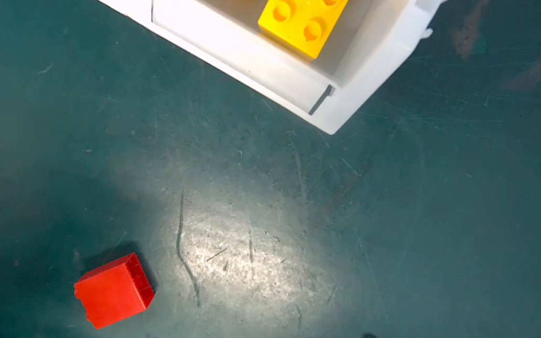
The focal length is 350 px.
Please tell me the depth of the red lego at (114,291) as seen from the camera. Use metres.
Depth: 0.216 metres.

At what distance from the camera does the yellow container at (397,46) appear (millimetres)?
133 millimetres, roughly.

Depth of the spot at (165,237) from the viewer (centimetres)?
Roughly 22.5 centimetres from the viewpoint.

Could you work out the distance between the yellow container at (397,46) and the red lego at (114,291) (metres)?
approx 0.202 metres

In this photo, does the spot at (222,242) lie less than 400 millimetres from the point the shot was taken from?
Yes

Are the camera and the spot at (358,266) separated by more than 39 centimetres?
No

